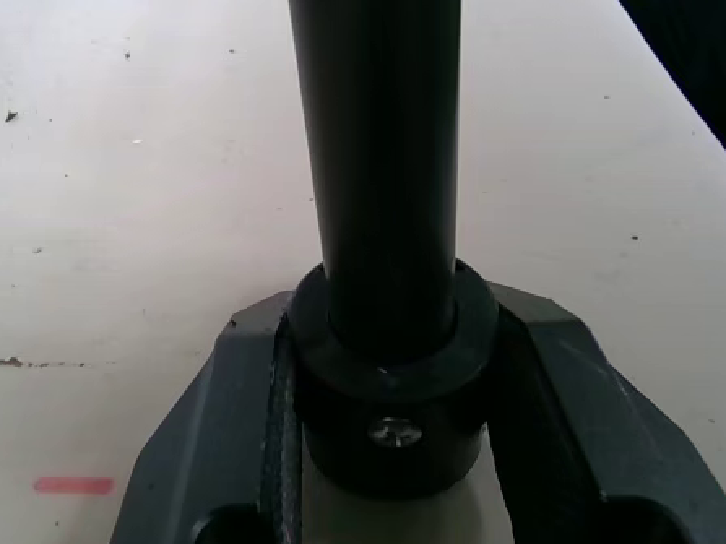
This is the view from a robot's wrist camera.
between pixel (158, 34) and pixel (434, 151) which is further from camera
Tell me briefly.

Of pixel (158, 34) and pixel (434, 151), the one with the larger depth is pixel (158, 34).

How much farther away does pixel (655, 259) sit than pixel (319, 348)? Use cm. Tell me briefly.

The front-to-back separation from pixel (319, 348) back to pixel (655, 259) is 5.5 cm.

What's the distance from my viewpoint to pixel (437, 10)? Use cm. Tell me briefly.

The range from the camera to pixel (437, 10) is 5.8 cm.

Judging from the image, how far is pixel (56, 343) from pixel (203, 372)? Use cm. Tell me briefly.

Straight-line distance, pixel (56, 343) to pixel (203, 372): 5.3 cm.

What is the direct line distance between pixel (655, 259) and pixel (319, 348)? Use cm. Tell me briefly.

Taking depth into account, pixel (655, 259) and pixel (319, 348) are 8.6 cm apart.

For pixel (203, 372) and pixel (56, 343), which is farther from the camera? Tell me briefly.

Between pixel (56, 343) and pixel (203, 372), the one that lies farther from the camera is pixel (56, 343).

